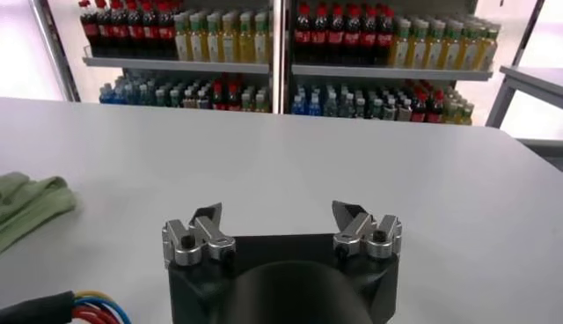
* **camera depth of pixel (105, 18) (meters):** 1.2
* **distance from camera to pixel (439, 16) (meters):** 1.4
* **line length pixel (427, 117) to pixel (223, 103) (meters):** 1.0
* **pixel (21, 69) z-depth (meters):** 1.9
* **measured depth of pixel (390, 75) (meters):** 1.3
